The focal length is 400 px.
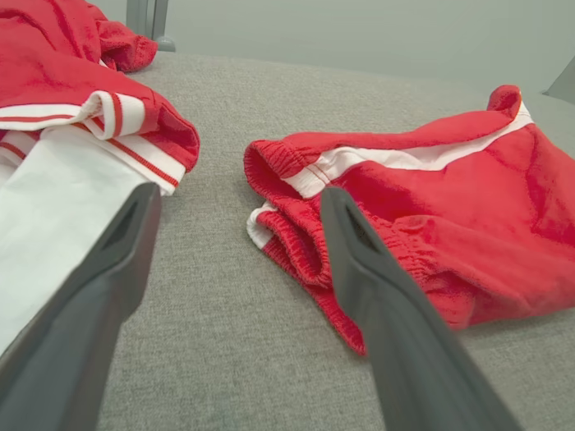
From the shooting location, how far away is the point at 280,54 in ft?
2.32

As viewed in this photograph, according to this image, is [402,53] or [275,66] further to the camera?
[402,53]

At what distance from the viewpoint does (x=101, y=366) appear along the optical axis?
0.225ft

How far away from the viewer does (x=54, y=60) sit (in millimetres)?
182

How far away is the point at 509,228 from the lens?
268 millimetres

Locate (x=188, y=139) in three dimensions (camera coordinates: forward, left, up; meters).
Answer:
(0.189, 0.048, 0.037)

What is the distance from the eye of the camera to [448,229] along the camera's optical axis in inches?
7.68

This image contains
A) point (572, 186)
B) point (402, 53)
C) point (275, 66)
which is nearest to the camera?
point (572, 186)

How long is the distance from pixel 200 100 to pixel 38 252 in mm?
178

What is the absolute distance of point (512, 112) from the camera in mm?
354

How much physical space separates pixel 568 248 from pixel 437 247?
0.13 metres

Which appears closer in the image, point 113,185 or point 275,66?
point 113,185

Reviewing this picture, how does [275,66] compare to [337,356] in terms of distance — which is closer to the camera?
[337,356]

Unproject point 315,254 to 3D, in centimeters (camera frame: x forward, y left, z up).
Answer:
(20.0, -1.3, -1.8)

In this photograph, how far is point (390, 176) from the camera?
220 mm

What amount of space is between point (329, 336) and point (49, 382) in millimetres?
154

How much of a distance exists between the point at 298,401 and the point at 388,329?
0.379 feet

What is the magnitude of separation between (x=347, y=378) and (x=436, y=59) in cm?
79.9

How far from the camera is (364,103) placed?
0.38m

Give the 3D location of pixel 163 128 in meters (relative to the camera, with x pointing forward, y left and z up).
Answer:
(0.183, 0.059, 0.042)

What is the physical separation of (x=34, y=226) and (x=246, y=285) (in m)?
0.10

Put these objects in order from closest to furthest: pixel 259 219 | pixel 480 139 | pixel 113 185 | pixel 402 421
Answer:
pixel 402 421
pixel 113 185
pixel 259 219
pixel 480 139

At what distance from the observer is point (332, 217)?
0.10 m
